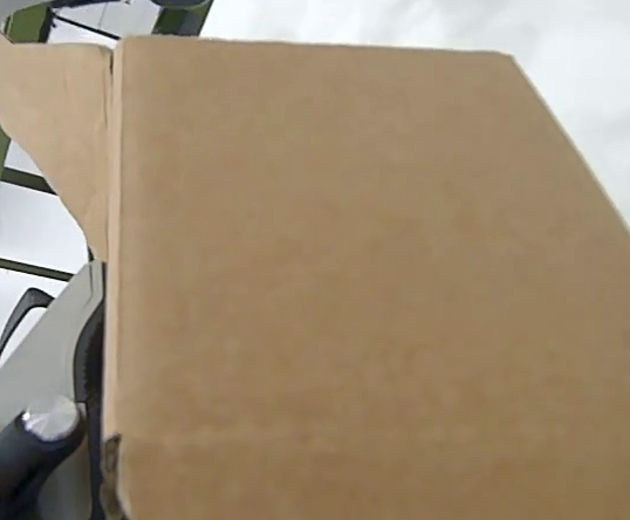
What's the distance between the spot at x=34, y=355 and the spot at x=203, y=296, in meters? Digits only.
0.040

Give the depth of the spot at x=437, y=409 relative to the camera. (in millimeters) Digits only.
73

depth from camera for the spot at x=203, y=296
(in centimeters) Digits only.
7.0

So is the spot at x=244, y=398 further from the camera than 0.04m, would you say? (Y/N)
Y

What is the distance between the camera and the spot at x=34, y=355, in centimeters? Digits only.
8.8

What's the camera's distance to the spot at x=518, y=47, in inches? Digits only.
10.8

